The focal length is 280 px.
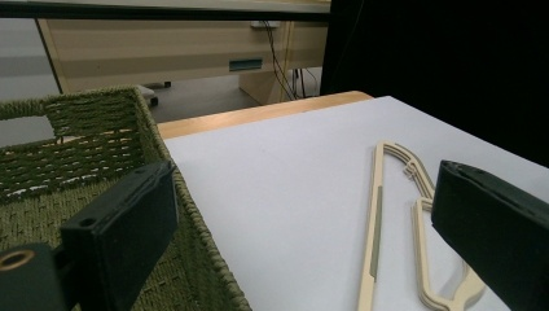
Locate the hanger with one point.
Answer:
(378, 219)

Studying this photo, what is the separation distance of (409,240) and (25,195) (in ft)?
1.468

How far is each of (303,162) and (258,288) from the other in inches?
8.72

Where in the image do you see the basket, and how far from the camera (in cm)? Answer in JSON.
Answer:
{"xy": [78, 136], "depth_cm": 32.2}

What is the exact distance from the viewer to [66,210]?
30.9 cm

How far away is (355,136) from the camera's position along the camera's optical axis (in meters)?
0.533

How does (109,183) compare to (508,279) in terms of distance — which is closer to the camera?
(508,279)

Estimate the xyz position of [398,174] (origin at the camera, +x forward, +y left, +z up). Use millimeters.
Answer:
(443, -195, -29)

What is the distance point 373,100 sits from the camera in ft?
2.306

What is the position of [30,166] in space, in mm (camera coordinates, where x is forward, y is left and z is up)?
(309, 271, -12)

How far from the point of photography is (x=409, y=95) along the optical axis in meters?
1.193

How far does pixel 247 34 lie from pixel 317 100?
1.001 metres

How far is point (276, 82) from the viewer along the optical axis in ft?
5.981

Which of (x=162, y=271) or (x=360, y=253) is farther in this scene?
(x=360, y=253)

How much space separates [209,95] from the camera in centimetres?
210.1

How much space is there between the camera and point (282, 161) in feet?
1.450

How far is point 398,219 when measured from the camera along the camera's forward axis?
0.357 meters

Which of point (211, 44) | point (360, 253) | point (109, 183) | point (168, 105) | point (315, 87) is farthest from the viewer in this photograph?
point (315, 87)

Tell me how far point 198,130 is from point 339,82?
113.8 centimetres
